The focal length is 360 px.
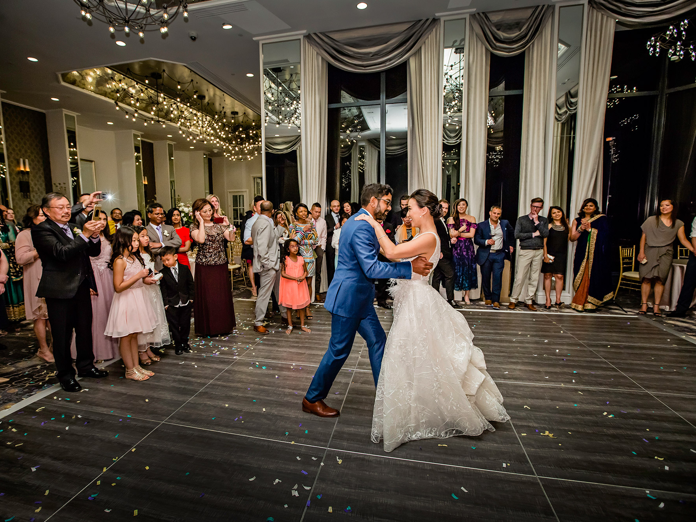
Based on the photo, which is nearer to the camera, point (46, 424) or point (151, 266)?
point (46, 424)

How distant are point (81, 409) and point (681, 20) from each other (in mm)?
9376

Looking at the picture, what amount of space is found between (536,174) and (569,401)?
4235 millimetres

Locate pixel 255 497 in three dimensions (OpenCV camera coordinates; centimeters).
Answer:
(-49, 124, 187)

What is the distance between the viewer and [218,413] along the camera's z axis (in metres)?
2.66

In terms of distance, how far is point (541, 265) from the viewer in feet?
19.2

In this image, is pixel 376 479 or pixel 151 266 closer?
pixel 376 479

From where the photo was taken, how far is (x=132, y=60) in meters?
6.99

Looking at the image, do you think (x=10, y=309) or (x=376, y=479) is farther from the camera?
(x=10, y=309)

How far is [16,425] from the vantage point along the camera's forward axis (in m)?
2.44

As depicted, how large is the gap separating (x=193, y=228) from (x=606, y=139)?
802 centimetres

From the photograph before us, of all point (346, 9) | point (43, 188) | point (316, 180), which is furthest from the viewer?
point (43, 188)

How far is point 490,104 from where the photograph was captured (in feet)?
20.7

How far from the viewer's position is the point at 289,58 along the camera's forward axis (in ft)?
21.4

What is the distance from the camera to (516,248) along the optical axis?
6.05 metres

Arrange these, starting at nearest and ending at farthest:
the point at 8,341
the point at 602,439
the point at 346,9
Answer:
the point at 602,439
the point at 8,341
the point at 346,9

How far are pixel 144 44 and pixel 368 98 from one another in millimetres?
4169

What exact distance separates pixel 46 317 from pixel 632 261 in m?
8.80

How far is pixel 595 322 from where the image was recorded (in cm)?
505

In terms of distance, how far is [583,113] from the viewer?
584 cm

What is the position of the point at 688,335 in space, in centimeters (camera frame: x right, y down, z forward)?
(412, 90, 453)

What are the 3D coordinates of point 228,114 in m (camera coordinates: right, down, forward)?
(-4.26, -5.22, 12.58)

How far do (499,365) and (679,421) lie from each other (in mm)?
1271
